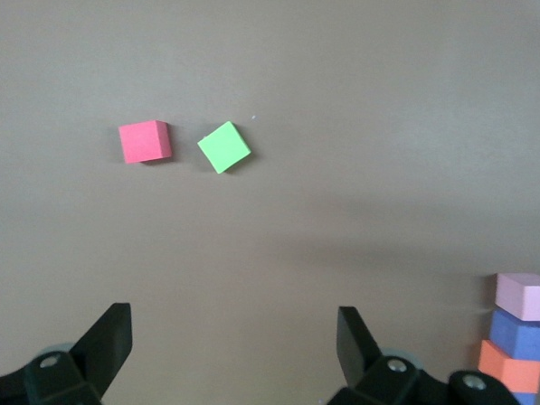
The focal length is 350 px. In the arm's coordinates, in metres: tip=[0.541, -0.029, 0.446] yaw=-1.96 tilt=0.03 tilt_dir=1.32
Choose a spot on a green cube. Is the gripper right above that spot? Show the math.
Green cube: at (224, 147)
Spot straight below the gripper: (258, 203)
Error right in the picture ≈ -0.049 m
Error up in the picture ≈ 0.097 m
Picture right, in the arm's axes = (cos(yaw), sin(yaw)) = (cos(-1.96), sin(-1.96)) = (-0.379, -0.925)
Picture up, in the arm's axes = (-sin(yaw), cos(yaw)) = (0.925, -0.379)
Move = error right × picture right + error up × picture up = -0.049 × (-0.379, -0.925) + 0.097 × (0.925, -0.379) = (0.108, 0.009) m
Goal = tip + move = (0.541, -0.029) + (0.108, 0.009) = (0.649, -0.020) m
Length of the move = √(0.108² + 0.009²) = 0.108 m
Lined up (within 0.02 m)? 0.108 ≥ 0.02, so no
